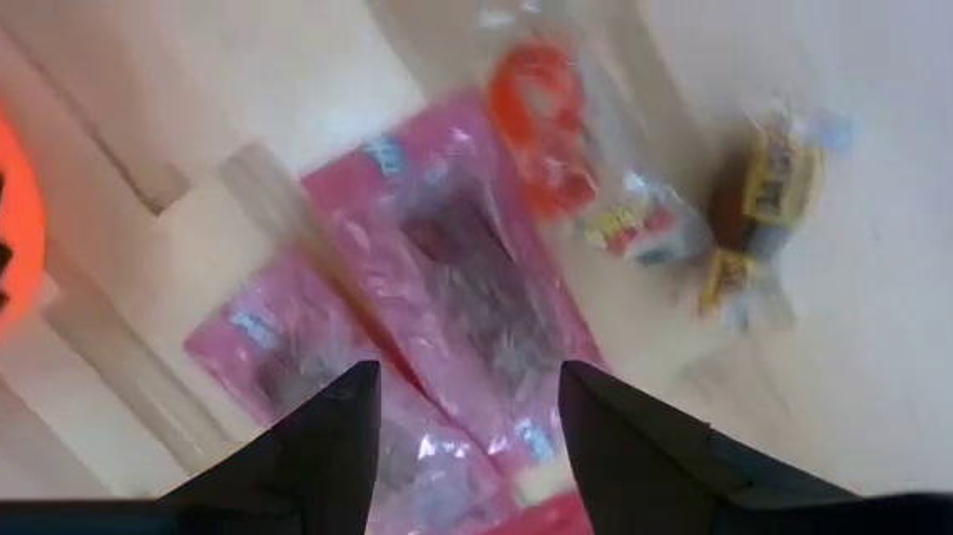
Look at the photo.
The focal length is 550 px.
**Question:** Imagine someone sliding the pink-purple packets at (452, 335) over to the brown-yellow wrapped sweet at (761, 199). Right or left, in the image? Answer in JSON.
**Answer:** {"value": "right"}

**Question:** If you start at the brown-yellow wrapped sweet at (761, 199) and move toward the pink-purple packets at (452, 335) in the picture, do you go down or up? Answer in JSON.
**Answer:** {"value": "down"}

